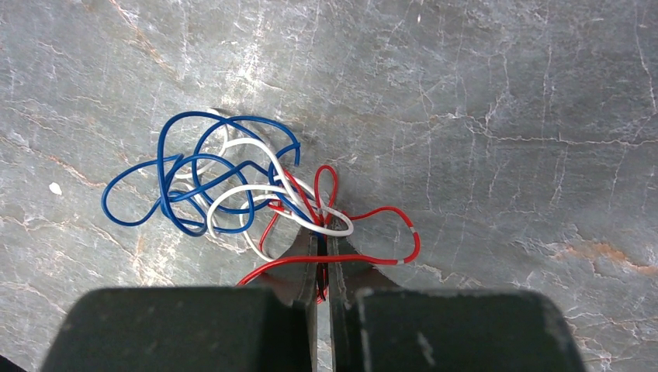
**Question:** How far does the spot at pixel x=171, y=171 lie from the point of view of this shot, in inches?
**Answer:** I'd estimate 5.4 inches.

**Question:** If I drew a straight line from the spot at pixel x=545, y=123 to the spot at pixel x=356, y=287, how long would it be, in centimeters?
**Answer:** ~10.1 centimeters

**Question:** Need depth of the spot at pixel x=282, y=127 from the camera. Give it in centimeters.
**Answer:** Somewhere near 14.2 centimeters.

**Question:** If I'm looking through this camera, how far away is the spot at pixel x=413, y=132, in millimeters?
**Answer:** Close to 134 millimeters.

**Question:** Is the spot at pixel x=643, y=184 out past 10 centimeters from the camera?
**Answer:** yes

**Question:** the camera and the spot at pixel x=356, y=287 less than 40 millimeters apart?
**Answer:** no

